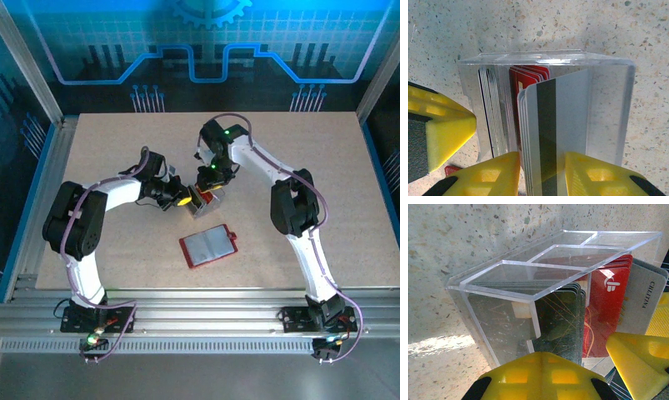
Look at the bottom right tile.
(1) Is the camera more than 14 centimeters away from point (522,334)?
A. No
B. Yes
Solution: A
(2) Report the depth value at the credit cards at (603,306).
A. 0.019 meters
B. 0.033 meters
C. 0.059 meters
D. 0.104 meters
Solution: D
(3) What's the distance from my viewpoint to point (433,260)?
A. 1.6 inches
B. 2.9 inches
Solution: B
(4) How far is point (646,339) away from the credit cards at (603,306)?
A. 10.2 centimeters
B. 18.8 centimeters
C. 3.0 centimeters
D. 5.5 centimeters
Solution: C
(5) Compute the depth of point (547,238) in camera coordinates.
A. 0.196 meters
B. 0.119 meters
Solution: B
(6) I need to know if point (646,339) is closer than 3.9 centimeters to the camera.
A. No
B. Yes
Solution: A
